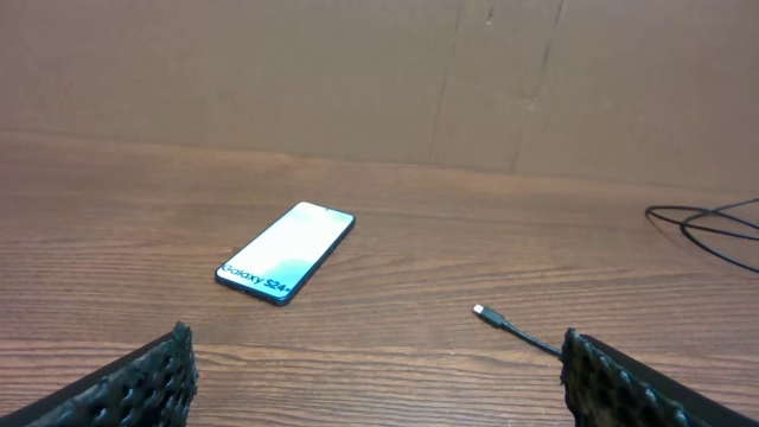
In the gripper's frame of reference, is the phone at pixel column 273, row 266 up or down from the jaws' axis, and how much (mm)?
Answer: It's 128 mm down.
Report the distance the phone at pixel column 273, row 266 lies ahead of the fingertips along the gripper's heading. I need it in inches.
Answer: Roughly 9.0 in ahead of the tips.
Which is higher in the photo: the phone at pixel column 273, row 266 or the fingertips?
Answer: The phone at pixel column 273, row 266 is higher in the photo.
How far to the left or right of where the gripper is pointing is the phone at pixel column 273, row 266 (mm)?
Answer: About 99 mm left, I think.
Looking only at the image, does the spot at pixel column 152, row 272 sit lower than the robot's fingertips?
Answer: No.
